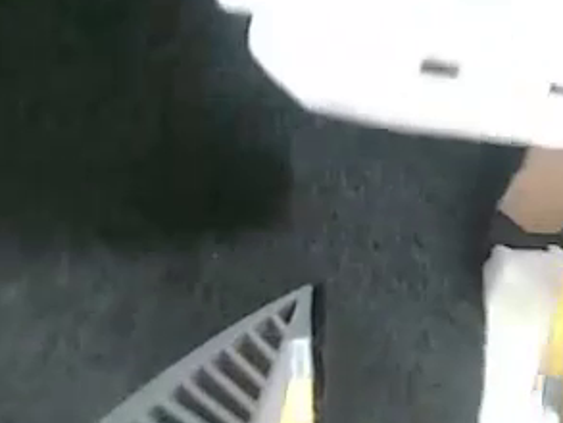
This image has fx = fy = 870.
Operator: What depth does the camera see pixel (141, 402) at? (Unit: metres) Tell me briefly.
Robot: Somewhere near 0.105 metres.
Operator: How much distance lies between pixel (122, 79) and pixel (508, 79), point to point? (Unit: metres) Tell me briefly.
Robot: That's roughly 0.060 metres.
Operator: Which one is farther, camera-wise: pixel (108, 62) or pixel (416, 304)? Tell me briefly.
Robot: Pixel (416, 304), by depth.
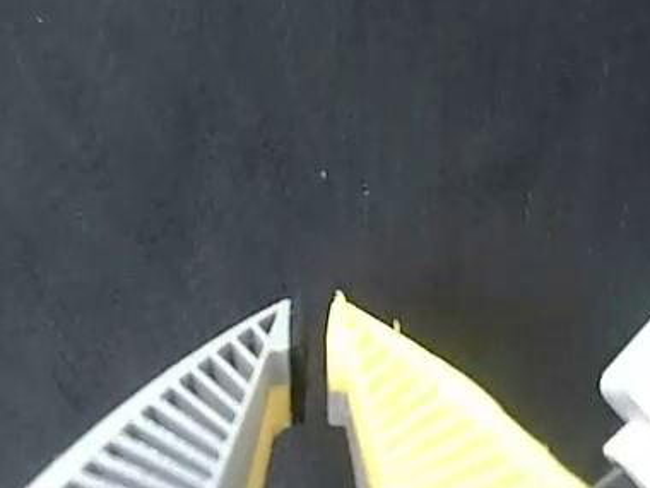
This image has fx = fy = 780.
Operator: What depth does the camera see pixel (146, 428) at? (Unit: metres) Tell me briefly.
Robot: Somewhere near 0.100 metres.
Operator: How much distance lies between pixel (334, 483) and pixel (645, 220), point to point? (Unit: metres) Tell me briefly.
Robot: That's roughly 0.079 metres.
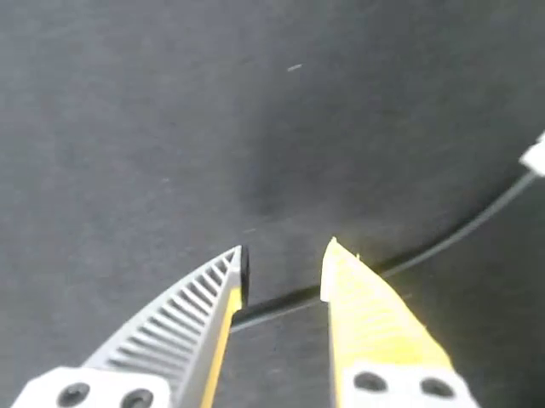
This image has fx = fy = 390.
Operator: What depth does the camera see pixel (415, 112) at? (Unit: metres) Tell me briefly.
Robot: Somewhere near 0.120 metres.
Operator: How much distance lies between pixel (178, 229) and pixel (415, 112), point to point? (Unit: metres) Tell me briefly.
Robot: That's roughly 0.087 metres.
